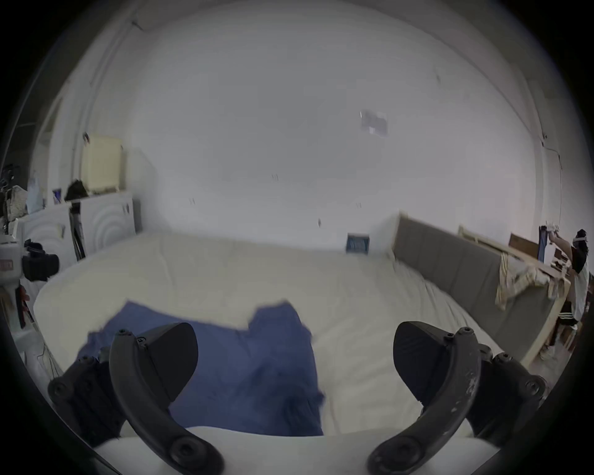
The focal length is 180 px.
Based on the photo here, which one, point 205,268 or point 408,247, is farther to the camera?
point 408,247

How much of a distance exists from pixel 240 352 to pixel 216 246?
77.7 cm

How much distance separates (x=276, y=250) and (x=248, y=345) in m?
0.716

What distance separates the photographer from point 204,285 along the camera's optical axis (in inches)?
24.02

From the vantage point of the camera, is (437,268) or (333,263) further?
(333,263)

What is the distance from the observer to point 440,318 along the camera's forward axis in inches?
18.36

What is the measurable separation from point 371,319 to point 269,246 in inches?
31.18

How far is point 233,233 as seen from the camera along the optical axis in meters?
1.240

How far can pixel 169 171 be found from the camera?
1.102m

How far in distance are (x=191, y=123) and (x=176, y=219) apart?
773mm

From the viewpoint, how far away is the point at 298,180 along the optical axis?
3.767ft

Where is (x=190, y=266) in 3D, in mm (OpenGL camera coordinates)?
(-506, -132, -725)

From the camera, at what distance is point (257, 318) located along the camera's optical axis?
19.27 inches

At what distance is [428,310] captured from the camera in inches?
20.65

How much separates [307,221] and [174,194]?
3.546 ft

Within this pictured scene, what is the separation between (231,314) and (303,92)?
1.372m

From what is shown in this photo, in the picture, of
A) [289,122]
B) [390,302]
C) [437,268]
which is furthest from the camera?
[289,122]

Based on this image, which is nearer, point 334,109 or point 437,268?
point 437,268

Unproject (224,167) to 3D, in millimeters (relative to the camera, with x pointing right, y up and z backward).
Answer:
(-513, 498, -1113)

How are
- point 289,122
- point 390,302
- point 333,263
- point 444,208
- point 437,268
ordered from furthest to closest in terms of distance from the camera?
point 444,208 > point 289,122 > point 333,263 > point 437,268 > point 390,302

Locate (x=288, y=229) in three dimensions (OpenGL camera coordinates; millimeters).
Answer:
(-62, 58, -1237)

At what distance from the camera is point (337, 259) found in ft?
3.368

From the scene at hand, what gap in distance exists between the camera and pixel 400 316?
521 mm
